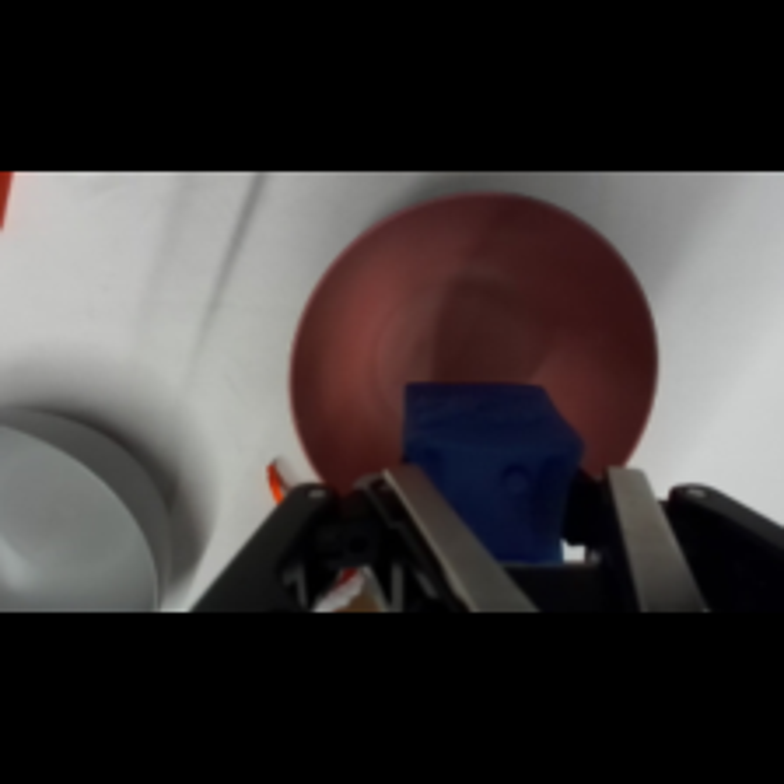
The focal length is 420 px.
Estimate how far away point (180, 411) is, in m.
0.260
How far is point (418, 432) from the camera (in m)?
0.130
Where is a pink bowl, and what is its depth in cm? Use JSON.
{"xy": [484, 288], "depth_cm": 24.3}
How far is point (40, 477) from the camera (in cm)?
26.0
